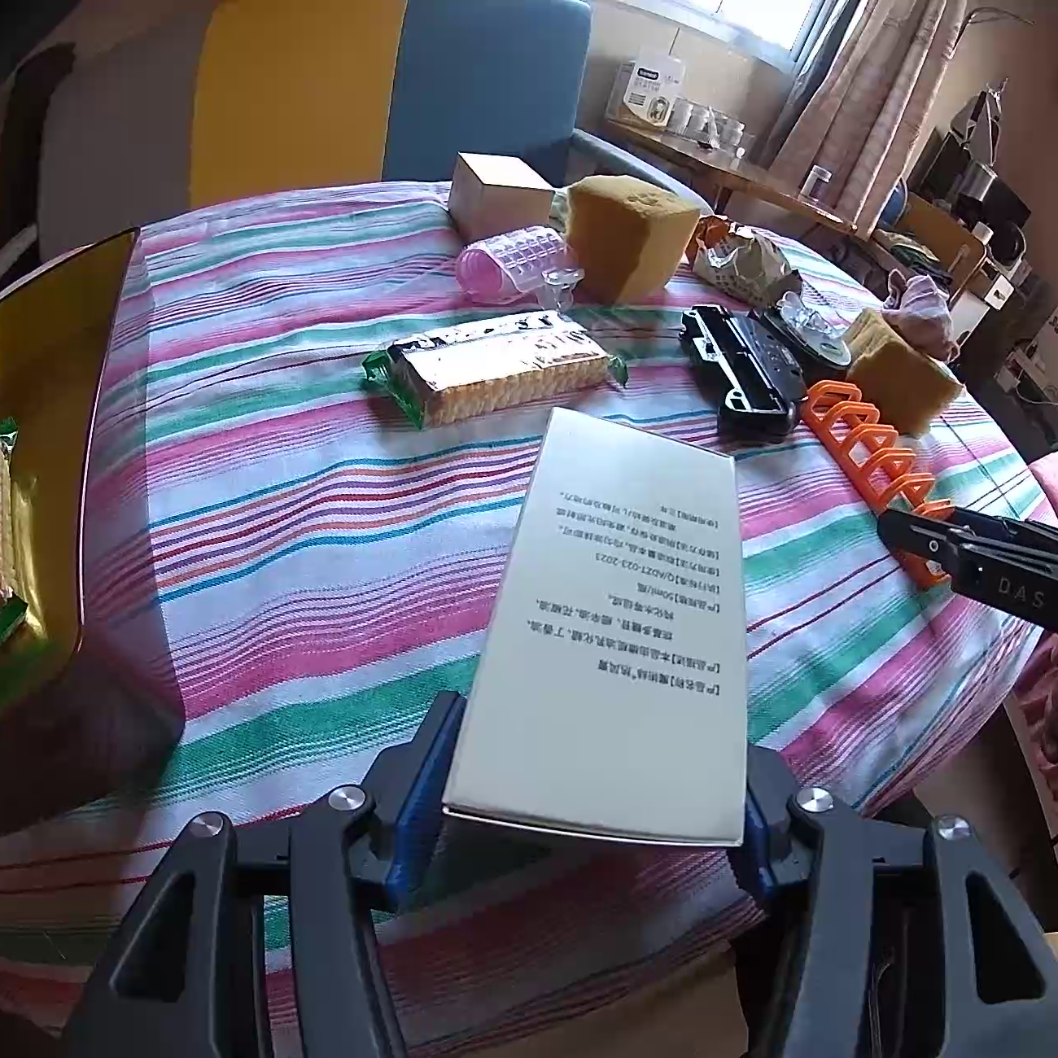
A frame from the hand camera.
[request] The gripper's maximum opening is 0.098 m. Is the white box near (605, 721) too wide to go between the fingers? Return JSON.
[reply] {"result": false}
[request] the move from the big yellow sponge near (628, 229) to the white box near (605, 721) in camera left/right, up/down, forward/back? In metres, please. Use signs: + is right and down and forward. Return JSON.
[reply] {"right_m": -0.022, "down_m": 0.210, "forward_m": -0.140}
